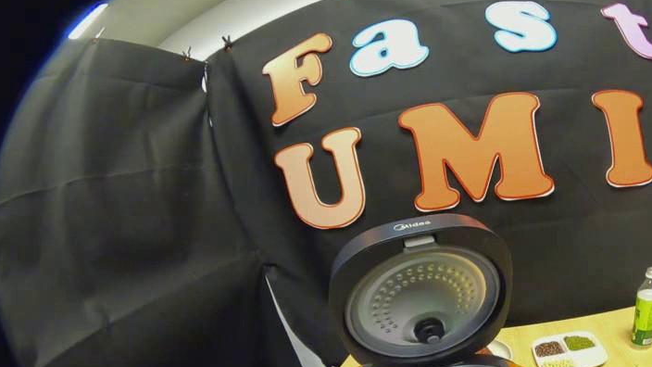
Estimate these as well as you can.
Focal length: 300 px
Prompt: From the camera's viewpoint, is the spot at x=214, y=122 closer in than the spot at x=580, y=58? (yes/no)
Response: no

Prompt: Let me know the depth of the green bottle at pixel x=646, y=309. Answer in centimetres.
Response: approximately 24.9 cm

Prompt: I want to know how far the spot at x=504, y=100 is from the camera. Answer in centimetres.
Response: approximately 61.8 cm

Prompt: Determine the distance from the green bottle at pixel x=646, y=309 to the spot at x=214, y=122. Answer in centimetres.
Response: approximately 146.8 cm

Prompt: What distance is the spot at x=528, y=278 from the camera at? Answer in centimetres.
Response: approximately 58.6 cm

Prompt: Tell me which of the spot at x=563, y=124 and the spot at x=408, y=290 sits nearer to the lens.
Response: the spot at x=408, y=290

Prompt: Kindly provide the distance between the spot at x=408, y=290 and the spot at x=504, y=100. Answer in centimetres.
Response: approximately 59.3 cm

